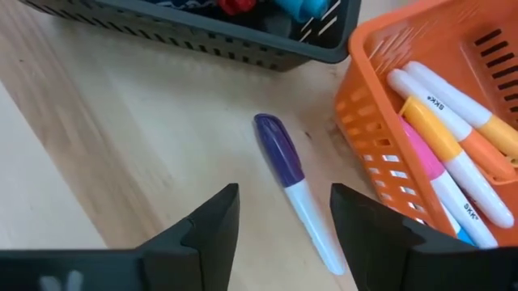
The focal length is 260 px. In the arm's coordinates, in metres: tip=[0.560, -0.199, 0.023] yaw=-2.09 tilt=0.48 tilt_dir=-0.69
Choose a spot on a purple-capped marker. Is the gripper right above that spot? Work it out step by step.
Purple-capped marker: at (295, 190)
Spot straight below the gripper: (275, 188)
Gap right in the image: about 0.009 m
Gap up in the image: about -0.001 m
Image right, in the arm's axes = (cos(yaw), sin(yaw)) = (cos(-2.09), sin(-2.09)) = (-0.496, -0.868)
Image up, in the arm's axes = (-sin(yaw), cos(yaw)) = (0.868, -0.496)
Move = gap right * image right + gap up * image up = 0.009 * (-0.496, -0.868) + (-0.001) * (0.868, -0.496) = (-0.005, -0.007) m
Target = tip + move = (0.560, -0.199) + (-0.005, -0.007) = (0.555, -0.206) m
Length of the move = sqrt((-0.005)^2 + (-0.007)^2) = 0.009 m
Lined up (within 0.02 m)? 0.009 < 0.02, so yes
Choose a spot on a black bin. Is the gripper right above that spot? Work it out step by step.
Black bin: at (242, 36)
Spot straight below the gripper: (275, 188)
Gap right in the image: about -0.019 m
Gap up in the image: about 0.053 m
Image right, in the arm's axes = (cos(yaw), sin(yaw)) = (cos(-2.09), sin(-2.09)) = (-0.496, -0.868)
Image up, in the arm's axes = (-sin(yaw), cos(yaw)) = (0.868, -0.496)
Move = gap right * image right + gap up * image up = -0.019 * (-0.496, -0.868) + 0.053 * (0.868, -0.496) = (0.055, -0.010) m
Target = tip + move = (0.560, -0.199) + (0.055, -0.010) = (0.615, -0.209) m
Length of the move = sqrt(0.055^2 + (-0.010)^2) = 0.056 m
Lined up (within 0.02 m)? 0.056 >= 0.02, so no
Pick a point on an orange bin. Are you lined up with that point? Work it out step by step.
Orange bin: at (438, 121)
Spot straight below the gripper: (275, 188)
Gap right in the image: about 0.082 m
Gap up in the image: about 0.034 m
Image right, in the arm's axes = (cos(yaw), sin(yaw)) = (cos(-2.09), sin(-2.09)) = (-0.496, -0.868)
Image up, in the arm's axes = (-sin(yaw), cos(yaw)) = (0.868, -0.496)
Move = gap right * image right + gap up * image up = 0.082 * (-0.496, -0.868) + 0.034 * (0.868, -0.496) = (-0.011, -0.088) m
Target = tip + move = (0.560, -0.199) + (-0.011, -0.088) = (0.549, -0.287) m
Length of the move = sqrt((-0.011)^2 + (-0.088)^2) = 0.089 m
Lined up (within 0.02 m)? 0.089 >= 0.02, so no
